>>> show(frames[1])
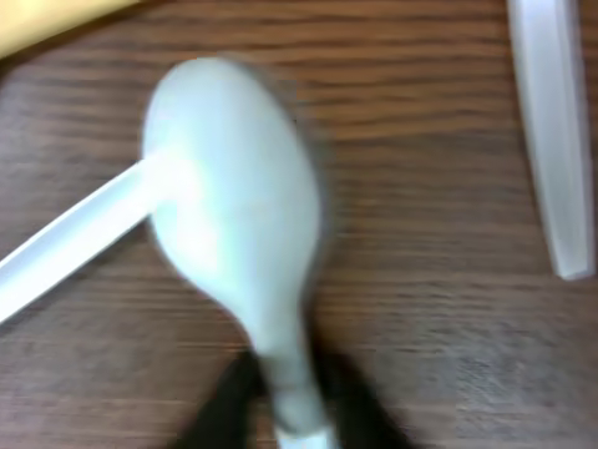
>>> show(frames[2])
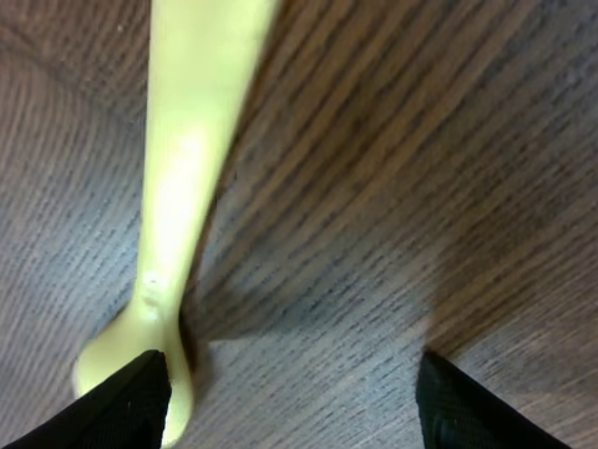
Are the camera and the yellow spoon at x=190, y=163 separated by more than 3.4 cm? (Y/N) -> Y
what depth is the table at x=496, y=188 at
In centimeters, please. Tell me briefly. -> Approximately 7.6 cm.
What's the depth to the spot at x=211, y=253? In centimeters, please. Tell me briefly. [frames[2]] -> I'd say 9.3 cm.
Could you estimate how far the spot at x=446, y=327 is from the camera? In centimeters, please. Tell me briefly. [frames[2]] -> About 9.0 cm from the camera.
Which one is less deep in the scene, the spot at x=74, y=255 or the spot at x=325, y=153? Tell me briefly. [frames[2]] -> The spot at x=325, y=153 is the nearer one.
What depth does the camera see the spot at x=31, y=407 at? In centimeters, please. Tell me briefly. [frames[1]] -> Close to 9.7 cm.
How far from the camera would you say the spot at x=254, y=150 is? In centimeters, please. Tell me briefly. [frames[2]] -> I'd say 8.1 cm.
